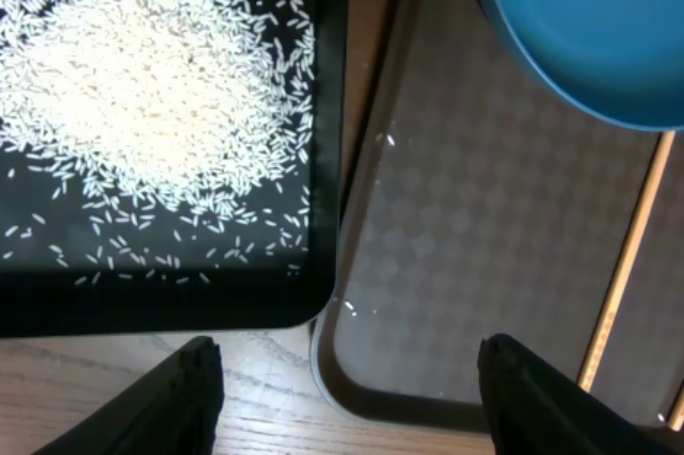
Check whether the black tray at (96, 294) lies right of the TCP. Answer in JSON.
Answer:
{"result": false}
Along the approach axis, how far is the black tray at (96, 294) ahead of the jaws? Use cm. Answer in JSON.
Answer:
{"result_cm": 12.0}
